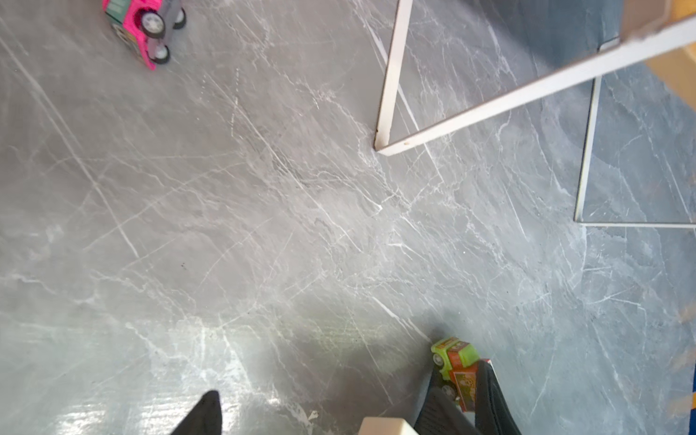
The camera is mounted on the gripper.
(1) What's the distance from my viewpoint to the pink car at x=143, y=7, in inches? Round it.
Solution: 6 in.
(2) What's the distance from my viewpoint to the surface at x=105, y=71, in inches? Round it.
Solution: 6 in.
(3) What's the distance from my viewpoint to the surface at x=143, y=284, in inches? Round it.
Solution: 7 in.
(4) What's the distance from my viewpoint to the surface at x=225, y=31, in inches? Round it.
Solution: 8 in.
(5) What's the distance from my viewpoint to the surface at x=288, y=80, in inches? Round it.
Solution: 8 in.
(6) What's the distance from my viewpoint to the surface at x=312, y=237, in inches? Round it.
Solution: 9 in.
